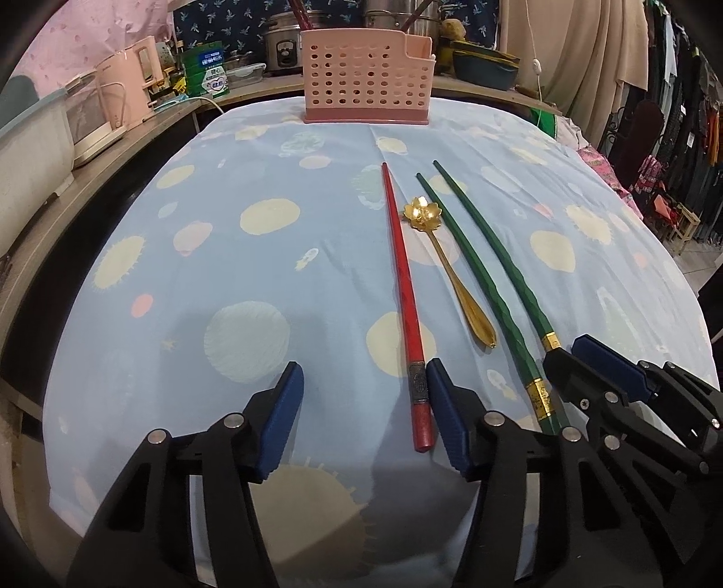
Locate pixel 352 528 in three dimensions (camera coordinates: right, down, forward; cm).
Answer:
(-0.4, 9.1, 7.9)

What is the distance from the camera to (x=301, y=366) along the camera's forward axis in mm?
124

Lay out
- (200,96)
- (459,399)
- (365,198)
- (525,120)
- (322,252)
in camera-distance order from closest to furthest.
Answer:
(459,399) → (322,252) → (365,198) → (200,96) → (525,120)

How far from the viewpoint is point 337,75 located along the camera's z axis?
0.286 meters

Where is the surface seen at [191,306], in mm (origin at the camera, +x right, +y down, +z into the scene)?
(-102, 8, 143)

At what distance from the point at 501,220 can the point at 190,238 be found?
243 mm

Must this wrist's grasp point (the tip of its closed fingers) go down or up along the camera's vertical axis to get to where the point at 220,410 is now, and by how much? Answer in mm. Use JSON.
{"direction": "down", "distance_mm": 19}

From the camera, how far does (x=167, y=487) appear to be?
4.4cm

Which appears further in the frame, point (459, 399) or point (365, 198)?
point (365, 198)

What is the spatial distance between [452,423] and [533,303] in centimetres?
10.3

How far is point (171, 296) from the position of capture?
0.148 metres

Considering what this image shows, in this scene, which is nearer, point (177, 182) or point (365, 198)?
point (365, 198)

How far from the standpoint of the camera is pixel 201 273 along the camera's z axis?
0.159 metres

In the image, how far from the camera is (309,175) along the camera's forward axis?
0.230m

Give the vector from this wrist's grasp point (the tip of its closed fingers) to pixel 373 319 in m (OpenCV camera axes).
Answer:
(0.006, -0.022, 0.010)

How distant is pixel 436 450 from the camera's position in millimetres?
99

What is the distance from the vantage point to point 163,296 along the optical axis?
0.148 meters

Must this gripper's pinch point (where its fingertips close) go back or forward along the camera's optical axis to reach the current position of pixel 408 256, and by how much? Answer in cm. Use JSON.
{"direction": "forward", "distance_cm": 3.9}

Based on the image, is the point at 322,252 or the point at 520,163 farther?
the point at 520,163

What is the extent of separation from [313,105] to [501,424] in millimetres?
409

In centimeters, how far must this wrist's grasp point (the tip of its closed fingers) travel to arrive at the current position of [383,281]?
5.1

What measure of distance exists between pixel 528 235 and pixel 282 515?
9.27 inches

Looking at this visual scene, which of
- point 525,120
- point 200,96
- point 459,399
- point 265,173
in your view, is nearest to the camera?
point 459,399

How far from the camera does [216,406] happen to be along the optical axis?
109 mm

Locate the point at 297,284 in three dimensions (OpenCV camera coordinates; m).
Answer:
(-0.037, -0.005, 0.154)

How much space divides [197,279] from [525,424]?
0.662 feet

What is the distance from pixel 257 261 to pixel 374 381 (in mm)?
103
